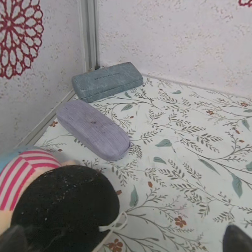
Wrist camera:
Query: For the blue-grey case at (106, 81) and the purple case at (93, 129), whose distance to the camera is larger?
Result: the blue-grey case
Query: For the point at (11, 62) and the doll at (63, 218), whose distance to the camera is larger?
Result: the point at (11, 62)
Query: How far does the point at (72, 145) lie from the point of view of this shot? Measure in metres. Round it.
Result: 0.38 m
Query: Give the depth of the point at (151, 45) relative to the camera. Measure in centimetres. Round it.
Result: 52 cm
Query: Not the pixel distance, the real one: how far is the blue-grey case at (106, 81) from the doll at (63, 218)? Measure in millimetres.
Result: 329 mm
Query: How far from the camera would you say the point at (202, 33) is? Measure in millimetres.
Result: 463 mm
